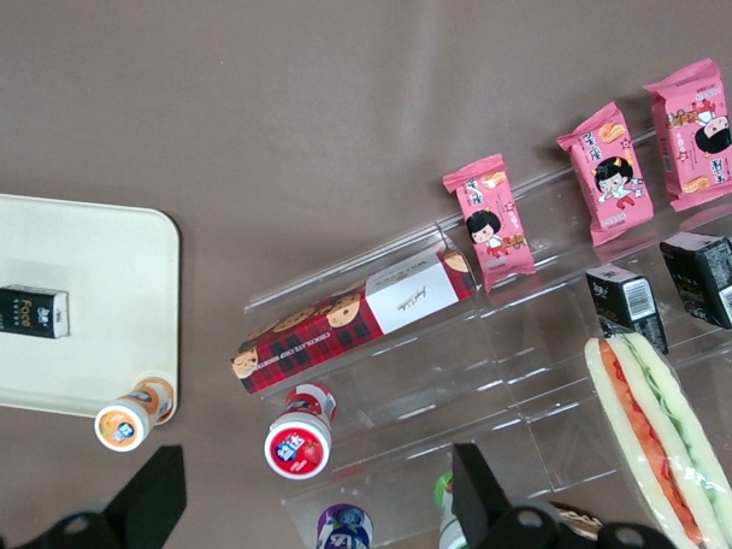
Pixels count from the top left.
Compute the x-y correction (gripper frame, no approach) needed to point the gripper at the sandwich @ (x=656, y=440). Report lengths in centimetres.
right 21.8 centimeters, down 7.0 centimeters
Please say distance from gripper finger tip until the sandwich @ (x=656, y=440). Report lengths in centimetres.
approx. 27.6 centimeters
